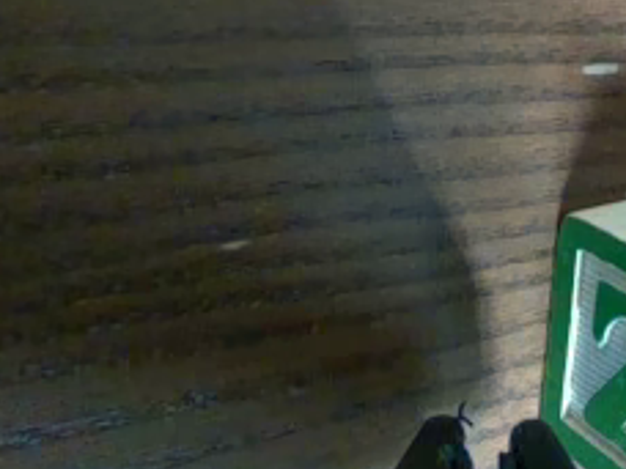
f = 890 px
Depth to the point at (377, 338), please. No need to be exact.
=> 0.09m, roughly.
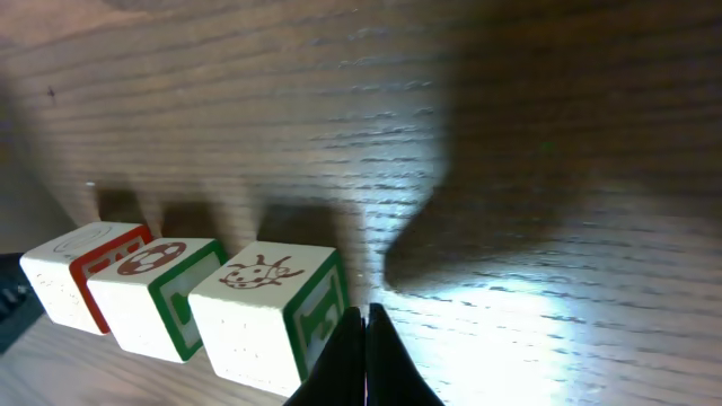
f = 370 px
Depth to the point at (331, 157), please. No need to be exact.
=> 0.10m, roughly.
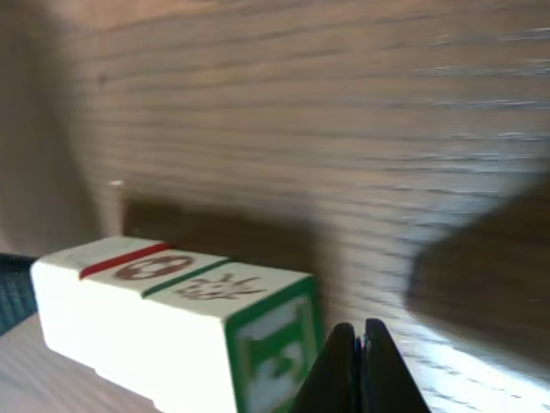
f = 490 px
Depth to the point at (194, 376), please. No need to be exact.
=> 0.11m, roughly.
